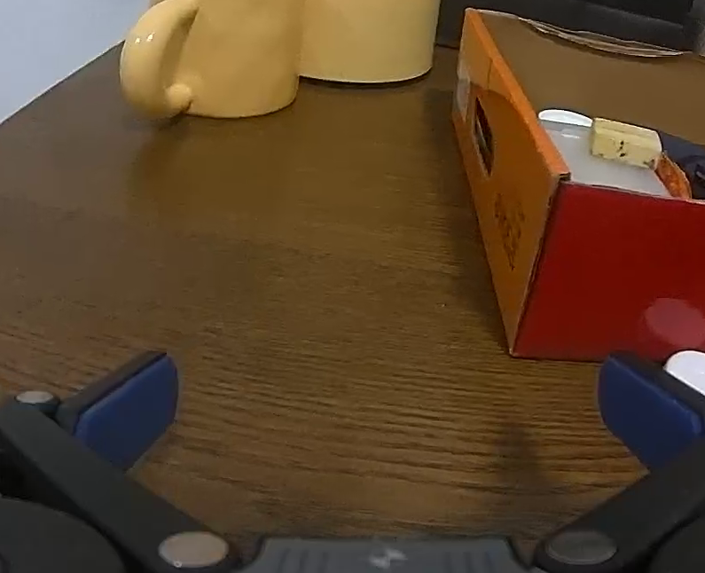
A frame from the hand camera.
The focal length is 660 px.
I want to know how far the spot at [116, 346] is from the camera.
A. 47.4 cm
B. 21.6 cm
B. 21.6 cm

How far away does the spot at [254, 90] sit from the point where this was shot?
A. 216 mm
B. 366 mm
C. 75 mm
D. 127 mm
B. 366 mm

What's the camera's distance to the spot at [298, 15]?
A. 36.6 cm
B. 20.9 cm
A. 36.6 cm

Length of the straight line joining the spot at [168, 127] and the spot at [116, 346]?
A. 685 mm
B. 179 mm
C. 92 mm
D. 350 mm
B. 179 mm

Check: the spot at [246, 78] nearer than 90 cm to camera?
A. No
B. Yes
B. Yes

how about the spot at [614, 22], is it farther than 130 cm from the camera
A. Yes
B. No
B. No

